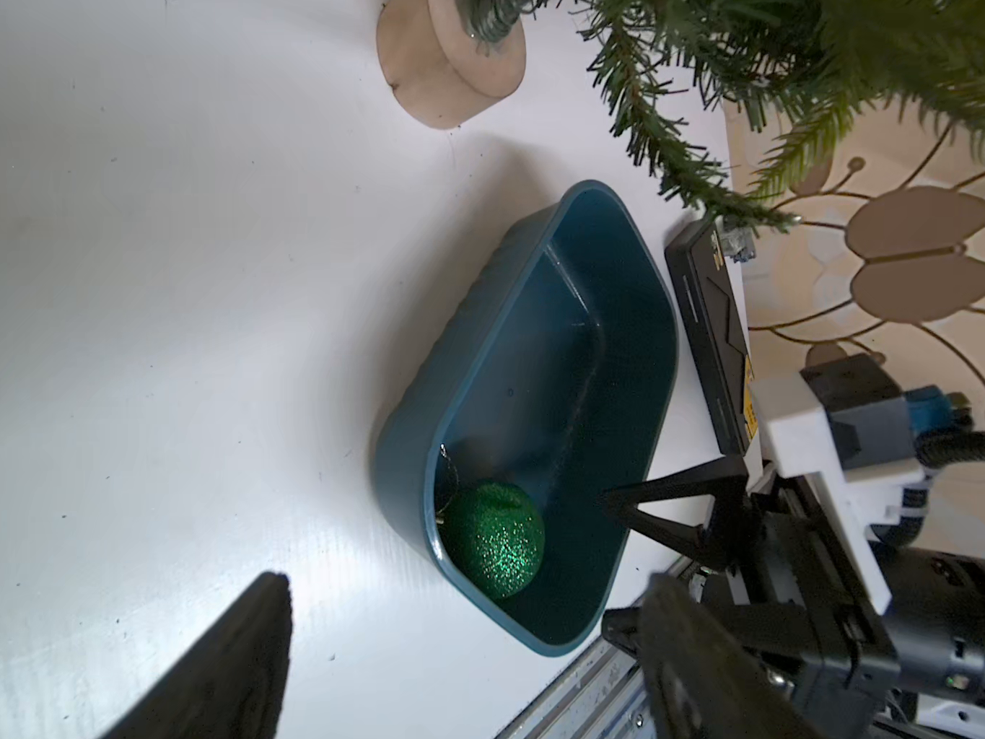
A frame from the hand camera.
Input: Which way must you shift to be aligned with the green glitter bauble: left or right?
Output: right
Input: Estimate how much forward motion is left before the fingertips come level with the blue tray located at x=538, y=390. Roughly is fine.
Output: 230 millimetres
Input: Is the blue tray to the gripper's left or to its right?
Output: right
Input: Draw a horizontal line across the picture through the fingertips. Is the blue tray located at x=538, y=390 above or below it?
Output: above
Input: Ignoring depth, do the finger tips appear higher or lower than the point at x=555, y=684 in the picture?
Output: higher
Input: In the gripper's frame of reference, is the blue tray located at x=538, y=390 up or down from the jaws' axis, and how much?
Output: down by 110 millimetres
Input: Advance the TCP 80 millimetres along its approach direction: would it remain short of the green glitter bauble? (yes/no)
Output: yes
